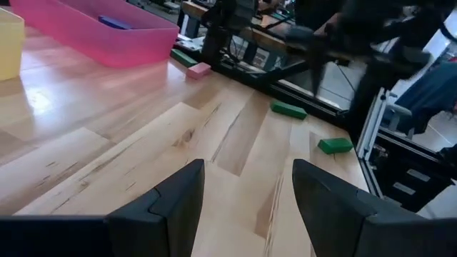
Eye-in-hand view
The pink block at column 201, row 70: lateral and vertical shift needed to align the TCP? Answer: left: 7.1 cm and up: 1.0 cm
How much more forward travel do the fingers need to be level with the pink block at column 201, row 70? Answer: 39.2 cm
Is the green block at column 288, row 110 found on the right side of the jaws from the camera's view? (Y/N) Answer: Y
Tell me the along-axis distance from the gripper's tips to the green block at column 288, row 110. Answer: 35.8 cm
